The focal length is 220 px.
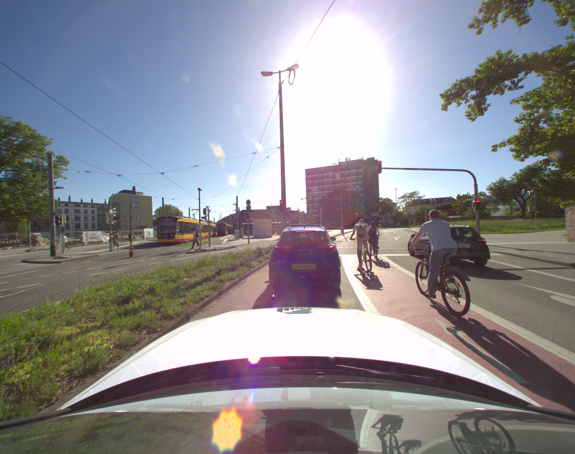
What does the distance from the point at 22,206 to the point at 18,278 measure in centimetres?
3949

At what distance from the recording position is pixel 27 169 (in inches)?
1442

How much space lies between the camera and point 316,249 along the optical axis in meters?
5.04

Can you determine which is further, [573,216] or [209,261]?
[573,216]

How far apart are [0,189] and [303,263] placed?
48.2m

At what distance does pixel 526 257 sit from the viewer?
30.6 feet

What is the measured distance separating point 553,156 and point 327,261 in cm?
1555

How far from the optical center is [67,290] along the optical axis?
598 cm

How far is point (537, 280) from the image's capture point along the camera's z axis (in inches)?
225

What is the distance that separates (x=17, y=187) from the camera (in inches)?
1474

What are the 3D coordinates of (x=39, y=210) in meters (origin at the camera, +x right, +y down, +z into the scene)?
(-40.76, -2.49, 34.77)

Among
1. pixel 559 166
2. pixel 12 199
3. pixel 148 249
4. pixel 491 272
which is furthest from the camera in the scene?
pixel 12 199

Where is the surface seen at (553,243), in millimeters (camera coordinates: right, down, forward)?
(15469, 1053, 12705)

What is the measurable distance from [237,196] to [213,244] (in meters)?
16.4

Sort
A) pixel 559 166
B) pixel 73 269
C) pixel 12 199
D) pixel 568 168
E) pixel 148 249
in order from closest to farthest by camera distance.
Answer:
pixel 73 269
pixel 559 166
pixel 568 168
pixel 148 249
pixel 12 199

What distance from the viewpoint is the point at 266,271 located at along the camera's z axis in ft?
24.4

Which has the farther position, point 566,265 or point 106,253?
point 106,253

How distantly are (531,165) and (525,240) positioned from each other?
6169mm

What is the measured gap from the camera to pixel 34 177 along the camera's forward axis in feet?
130

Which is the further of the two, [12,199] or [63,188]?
[12,199]

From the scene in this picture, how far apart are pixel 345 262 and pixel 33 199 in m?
52.4

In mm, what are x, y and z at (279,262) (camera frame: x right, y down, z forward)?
(-283, 871, 5108)

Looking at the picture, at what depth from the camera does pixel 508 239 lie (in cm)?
1619
